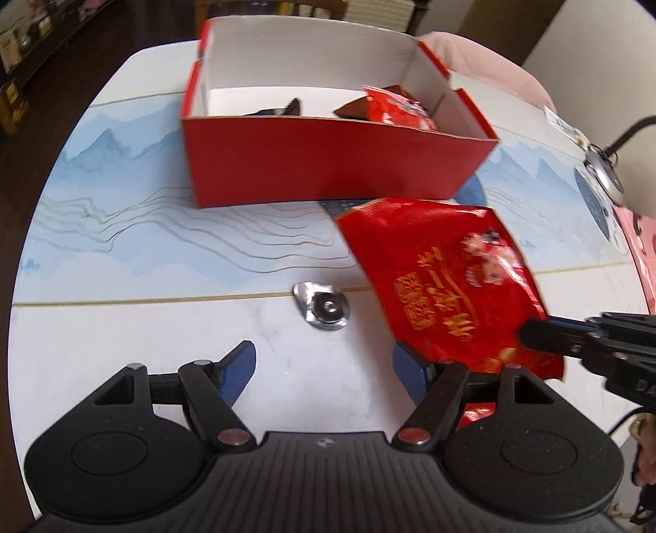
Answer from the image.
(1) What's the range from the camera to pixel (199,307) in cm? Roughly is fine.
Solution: 24 cm.
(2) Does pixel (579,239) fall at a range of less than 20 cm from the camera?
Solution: No.
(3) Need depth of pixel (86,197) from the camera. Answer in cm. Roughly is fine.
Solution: 25 cm.
